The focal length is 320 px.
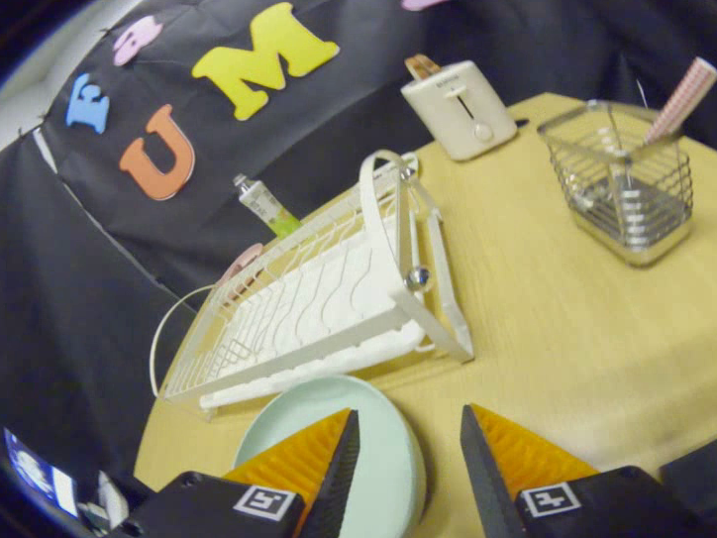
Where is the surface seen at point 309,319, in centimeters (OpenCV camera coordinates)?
(-6.2, 7.1, 39.2)

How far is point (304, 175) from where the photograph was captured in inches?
33.23

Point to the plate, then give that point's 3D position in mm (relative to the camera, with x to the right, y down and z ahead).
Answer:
[388,479], at (13, 154, 162)

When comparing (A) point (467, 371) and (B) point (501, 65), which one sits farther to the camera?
(B) point (501, 65)

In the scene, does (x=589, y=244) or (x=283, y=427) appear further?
(x=283, y=427)

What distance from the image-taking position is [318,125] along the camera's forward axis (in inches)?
29.53

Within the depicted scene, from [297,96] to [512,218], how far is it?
685 mm

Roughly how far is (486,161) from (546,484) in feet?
1.663

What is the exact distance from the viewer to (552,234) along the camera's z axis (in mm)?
250

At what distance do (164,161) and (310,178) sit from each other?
516 mm

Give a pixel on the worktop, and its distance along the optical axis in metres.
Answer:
(611, 339), 0.143 metres

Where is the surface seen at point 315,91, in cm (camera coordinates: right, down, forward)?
(-13.2, -51.8, 69.0)

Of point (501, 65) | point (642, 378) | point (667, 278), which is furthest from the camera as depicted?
point (501, 65)

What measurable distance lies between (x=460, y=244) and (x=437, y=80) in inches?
11.53

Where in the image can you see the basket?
(626, 185)

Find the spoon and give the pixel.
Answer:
[681,102]

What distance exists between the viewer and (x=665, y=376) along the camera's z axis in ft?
0.324

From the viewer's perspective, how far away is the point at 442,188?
0.482 meters

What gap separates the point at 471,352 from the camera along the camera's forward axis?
20.7 centimetres

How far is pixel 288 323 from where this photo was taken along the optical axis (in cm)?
41.6

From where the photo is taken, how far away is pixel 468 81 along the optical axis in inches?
14.50
